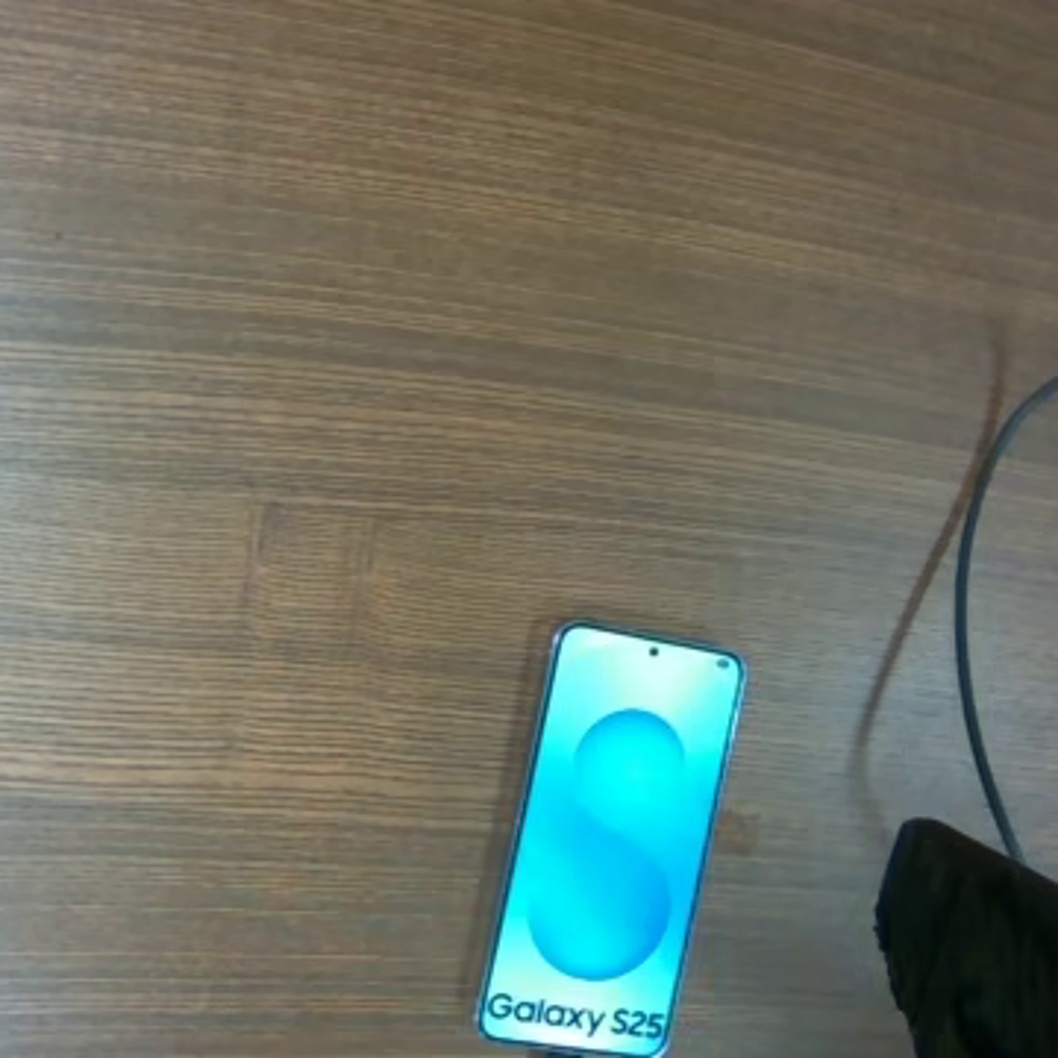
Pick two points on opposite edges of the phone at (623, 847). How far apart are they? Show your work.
Actual size ≈ 6.8 cm
Edges: (518, 826), (702, 864)
Size in the image = √((702 − 518)² + (864 − 826)²) = 188 px
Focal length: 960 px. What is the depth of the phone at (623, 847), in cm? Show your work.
Depth = focal length × actual size / size in the image = 960 × 6.8 / 188 = 34.7 cm
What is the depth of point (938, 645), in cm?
35.8
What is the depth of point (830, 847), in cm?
35.1
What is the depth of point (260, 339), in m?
0.31
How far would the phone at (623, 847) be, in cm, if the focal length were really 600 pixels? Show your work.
Depth = focal length × actual size / size in the image = 600 × 6.8 / 188 = 21.7 cm
